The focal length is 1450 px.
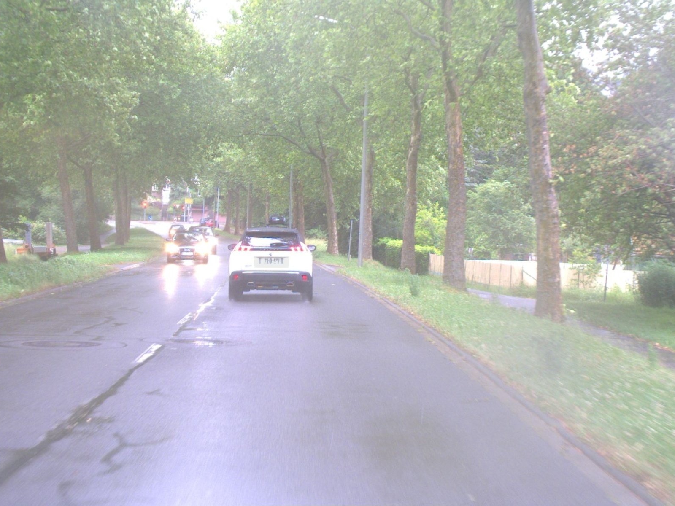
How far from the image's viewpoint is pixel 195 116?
69363mm

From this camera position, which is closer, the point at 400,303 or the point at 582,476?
the point at 582,476

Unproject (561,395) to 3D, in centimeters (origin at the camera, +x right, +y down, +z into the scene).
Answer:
(197, 125, 1271)

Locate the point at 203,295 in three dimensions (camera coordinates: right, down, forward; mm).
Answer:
(-2698, 852, 29039)

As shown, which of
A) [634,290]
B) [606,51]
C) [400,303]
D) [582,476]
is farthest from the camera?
[634,290]

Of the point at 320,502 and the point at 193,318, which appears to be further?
the point at 193,318

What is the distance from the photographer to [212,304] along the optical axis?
2915 centimetres

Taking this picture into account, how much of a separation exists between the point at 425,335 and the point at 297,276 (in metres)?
8.23

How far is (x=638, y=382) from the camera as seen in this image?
46.5 feet

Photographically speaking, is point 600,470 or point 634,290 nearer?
point 600,470

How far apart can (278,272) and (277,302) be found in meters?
0.63

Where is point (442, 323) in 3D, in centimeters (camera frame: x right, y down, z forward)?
(167, 111, 2292)

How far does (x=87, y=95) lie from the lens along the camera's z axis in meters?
42.6

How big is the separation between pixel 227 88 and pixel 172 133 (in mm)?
3796

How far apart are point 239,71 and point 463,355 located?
166 ft

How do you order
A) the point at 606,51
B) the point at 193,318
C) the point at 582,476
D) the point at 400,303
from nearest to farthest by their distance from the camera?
the point at 582,476 < the point at 193,318 < the point at 400,303 < the point at 606,51

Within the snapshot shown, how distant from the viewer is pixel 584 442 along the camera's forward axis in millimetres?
10407

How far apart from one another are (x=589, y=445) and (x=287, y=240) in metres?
19.2

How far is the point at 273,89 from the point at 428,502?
70013 mm

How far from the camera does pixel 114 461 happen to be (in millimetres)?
9553

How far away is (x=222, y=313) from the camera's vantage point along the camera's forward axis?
25.6 meters

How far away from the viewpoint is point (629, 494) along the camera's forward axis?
861cm

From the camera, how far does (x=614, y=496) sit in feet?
28.3
